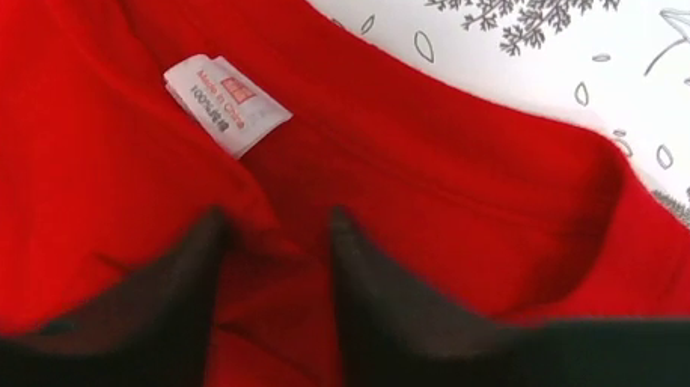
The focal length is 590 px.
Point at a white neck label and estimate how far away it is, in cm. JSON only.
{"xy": [234, 110], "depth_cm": 14.4}
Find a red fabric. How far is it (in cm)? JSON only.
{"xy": [29, 163], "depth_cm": 15.5}
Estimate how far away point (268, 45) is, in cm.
14.8
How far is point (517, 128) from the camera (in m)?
0.142
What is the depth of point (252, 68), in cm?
14.8
